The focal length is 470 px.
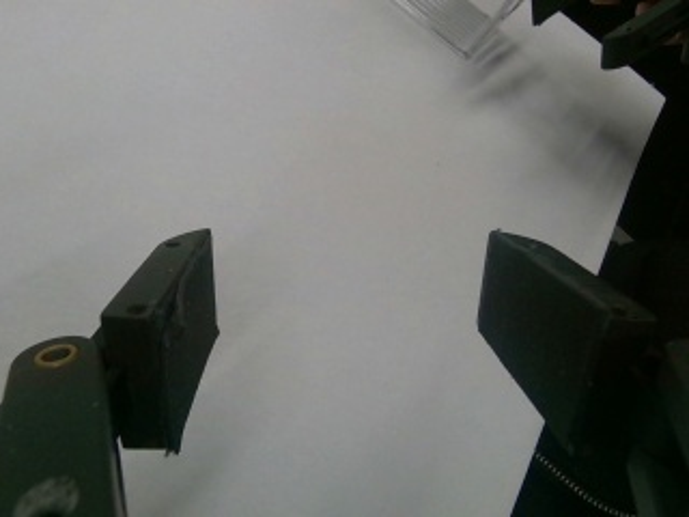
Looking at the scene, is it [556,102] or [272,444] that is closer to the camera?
[272,444]

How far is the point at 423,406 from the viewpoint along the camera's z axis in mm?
189

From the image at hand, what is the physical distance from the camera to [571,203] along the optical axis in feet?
1.050

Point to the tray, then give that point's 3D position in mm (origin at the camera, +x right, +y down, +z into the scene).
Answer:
(463,24), at (96, -190, 387)

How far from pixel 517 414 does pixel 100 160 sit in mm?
205

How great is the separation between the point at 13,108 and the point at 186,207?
0.256ft

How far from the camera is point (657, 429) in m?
0.067

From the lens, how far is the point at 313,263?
200 mm

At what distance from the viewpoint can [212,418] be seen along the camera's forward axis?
0.490 feet

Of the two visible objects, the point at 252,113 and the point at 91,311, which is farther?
the point at 252,113

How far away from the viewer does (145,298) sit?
0.231 ft

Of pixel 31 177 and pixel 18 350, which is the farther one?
pixel 31 177

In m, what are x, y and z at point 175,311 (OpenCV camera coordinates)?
(-0.028, 0.009, 0.075)

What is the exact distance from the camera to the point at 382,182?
9.72 inches

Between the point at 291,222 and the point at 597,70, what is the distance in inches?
15.79

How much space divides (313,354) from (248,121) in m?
0.119

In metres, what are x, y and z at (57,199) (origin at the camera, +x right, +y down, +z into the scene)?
(-0.106, -0.022, 0.162)

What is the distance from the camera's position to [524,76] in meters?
0.386
